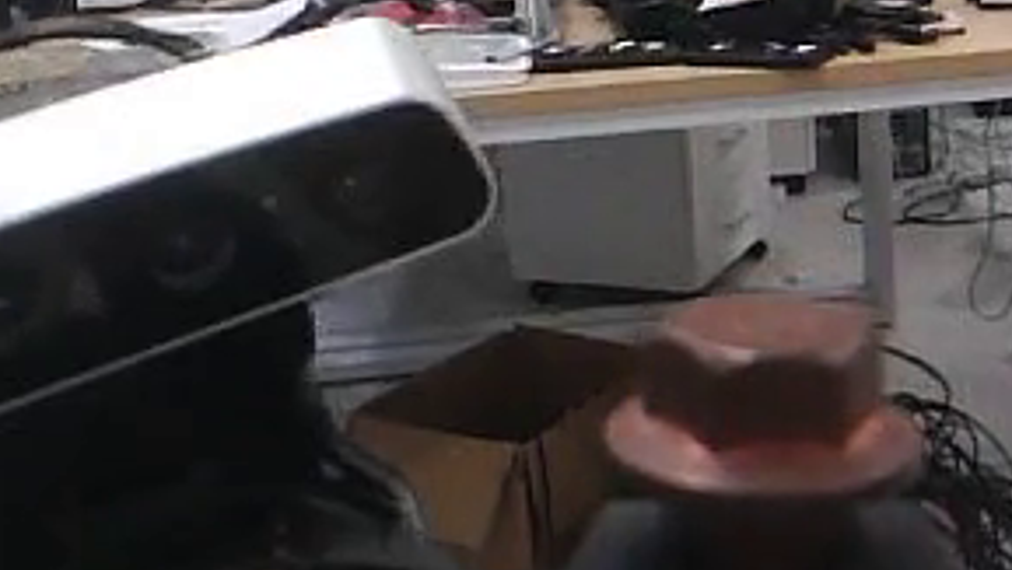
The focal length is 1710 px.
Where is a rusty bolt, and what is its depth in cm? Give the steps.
Pixel: (758, 400)
Endpoints: (632, 398), (884, 398)
Apparent size = 884 − 632 = 252 px
Actual size ≈ 1.7 cm
Distance = focal length × actual size / apparent size = 1710 × 1.7 / 252 = 11.5 cm
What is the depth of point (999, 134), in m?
3.526
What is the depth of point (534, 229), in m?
3.116
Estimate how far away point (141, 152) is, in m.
0.193
